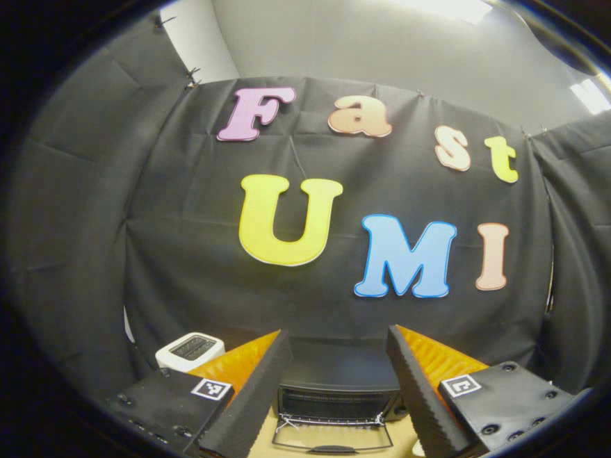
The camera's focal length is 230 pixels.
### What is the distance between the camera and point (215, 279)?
73.2 centimetres

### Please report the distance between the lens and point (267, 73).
155.3 centimetres

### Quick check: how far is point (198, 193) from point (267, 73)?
166.0 centimetres

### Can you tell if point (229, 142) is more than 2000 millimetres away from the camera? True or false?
false

